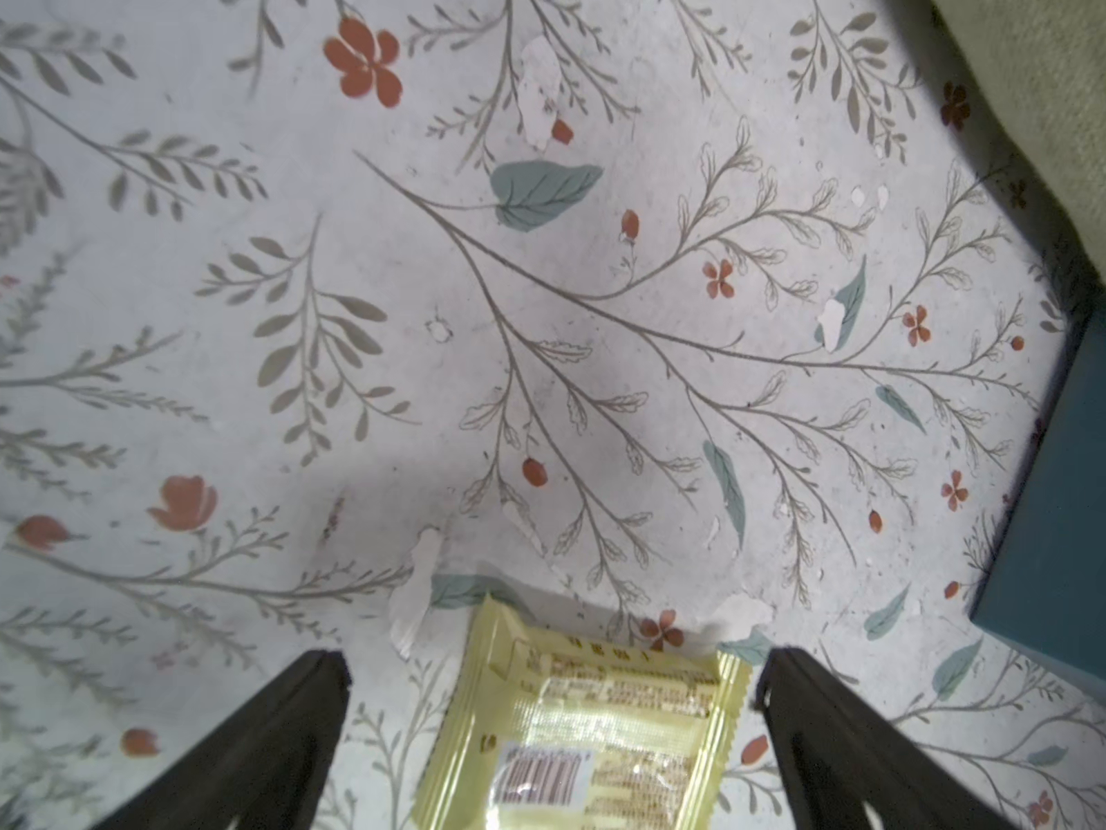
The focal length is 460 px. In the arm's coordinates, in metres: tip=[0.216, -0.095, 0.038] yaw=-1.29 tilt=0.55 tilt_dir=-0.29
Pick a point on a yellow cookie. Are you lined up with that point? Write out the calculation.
Yellow cookie: at (583, 734)
Going straight down, the gripper lands at: (531, 610)
Gap right in the picture ≈ 0.010 m
Gap up in the picture ≈ -0.025 m
Picture right, in the arm's axes = (cos(yaw), sin(yaw)) = (cos(-1.29), sin(-1.29)) = (0.277, -0.961)
Picture up, in the arm's axes = (-sin(yaw), cos(yaw)) = (0.961, 0.277)
Move = gap right · picture right + gap up · picture up = 0.010 · (0.277, -0.961) + (-0.025) · (0.961, 0.277) = (-0.021, -0.017) m
New position = tip + move = (0.216, -0.095) + (-0.021, -0.017) = (0.195, -0.112) m
Length of the move = √((-0.021)² + (-0.017)²) = 0.027 m
Lined up (within 0.02 m)? 0.027 ≥ 0.02, so no
